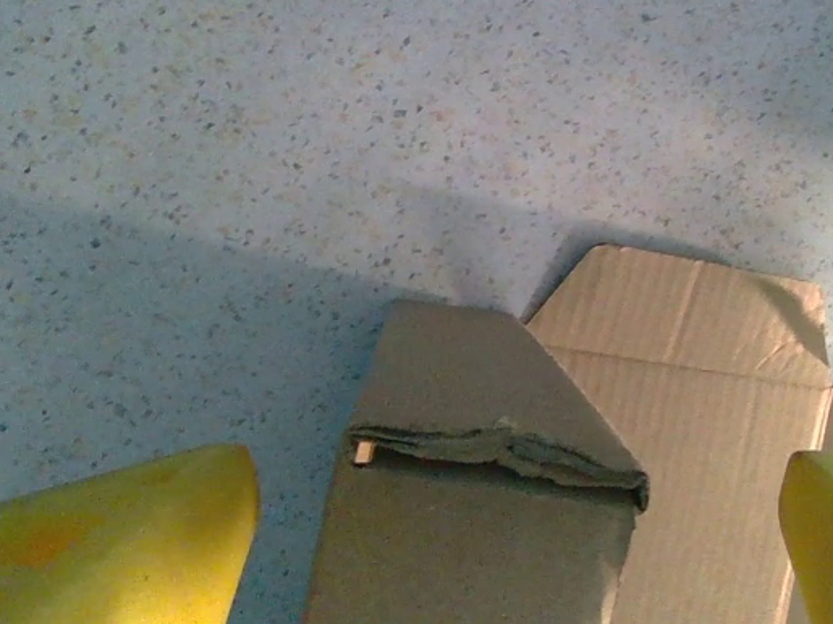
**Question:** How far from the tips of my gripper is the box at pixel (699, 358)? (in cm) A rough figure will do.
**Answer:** 20 centimeters

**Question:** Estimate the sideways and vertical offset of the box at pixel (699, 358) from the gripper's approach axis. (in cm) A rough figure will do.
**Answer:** 8 centimeters right; 10 centimeters down

